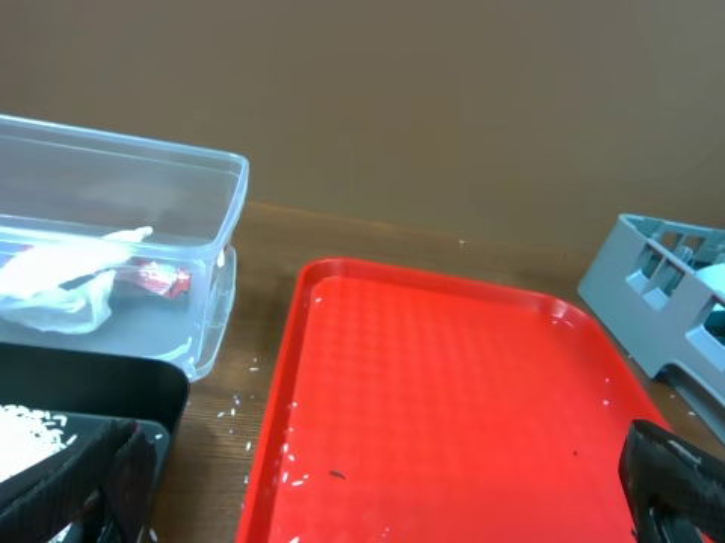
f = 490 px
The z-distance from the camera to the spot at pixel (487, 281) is 22in.
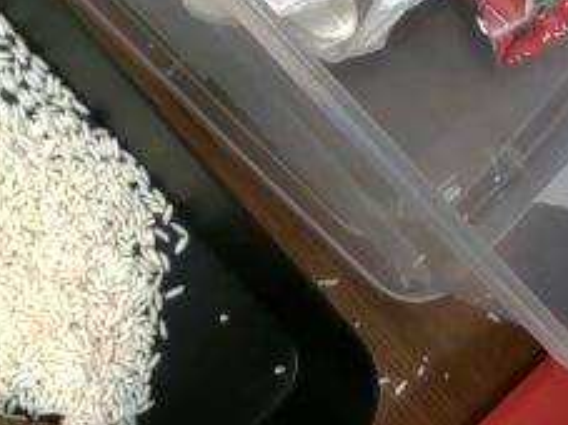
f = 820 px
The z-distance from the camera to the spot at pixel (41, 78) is 9in.
